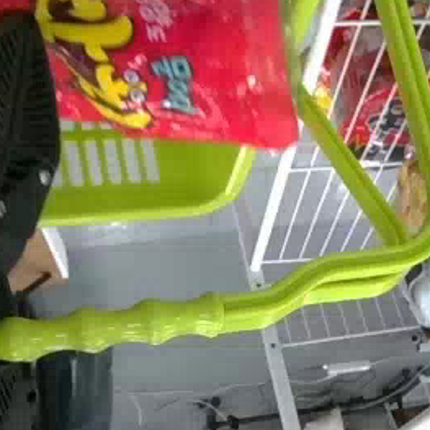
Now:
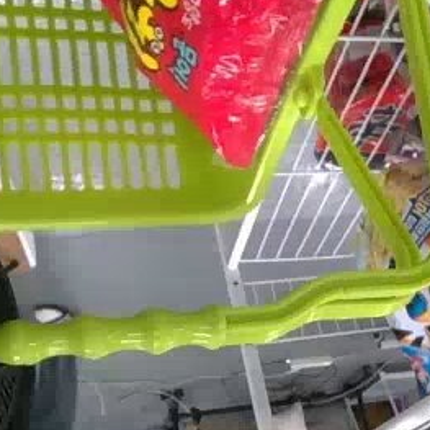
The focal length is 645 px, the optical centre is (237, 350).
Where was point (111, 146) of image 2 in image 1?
[108, 140]
